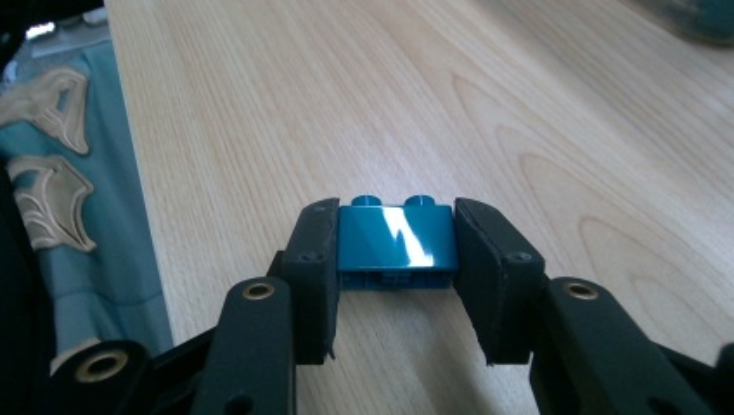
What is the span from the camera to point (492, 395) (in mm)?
95

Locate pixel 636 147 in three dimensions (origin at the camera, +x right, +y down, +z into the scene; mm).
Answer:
(97, -21, 134)

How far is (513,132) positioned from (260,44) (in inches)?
4.66

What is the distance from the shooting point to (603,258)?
0.113m

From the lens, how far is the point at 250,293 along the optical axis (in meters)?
0.069

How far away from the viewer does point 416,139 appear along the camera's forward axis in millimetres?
140

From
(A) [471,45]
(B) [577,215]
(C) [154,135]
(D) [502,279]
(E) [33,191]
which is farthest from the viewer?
(E) [33,191]

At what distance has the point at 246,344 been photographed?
0.183ft

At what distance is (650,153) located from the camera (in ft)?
0.435

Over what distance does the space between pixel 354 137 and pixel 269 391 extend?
10.6 centimetres

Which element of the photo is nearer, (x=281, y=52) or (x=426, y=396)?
(x=426, y=396)

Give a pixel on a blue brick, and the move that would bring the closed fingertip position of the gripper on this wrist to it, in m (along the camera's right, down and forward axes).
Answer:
(397, 242), offset (-0.001, 0.002, -0.024)

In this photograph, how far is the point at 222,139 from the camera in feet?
0.470

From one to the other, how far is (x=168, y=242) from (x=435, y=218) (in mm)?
86

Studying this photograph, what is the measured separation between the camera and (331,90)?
0.155 meters

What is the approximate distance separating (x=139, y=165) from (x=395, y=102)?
0.100 m

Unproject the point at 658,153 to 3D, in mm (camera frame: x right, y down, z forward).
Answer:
(104, -19, 132)

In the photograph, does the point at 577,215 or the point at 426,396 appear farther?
the point at 577,215
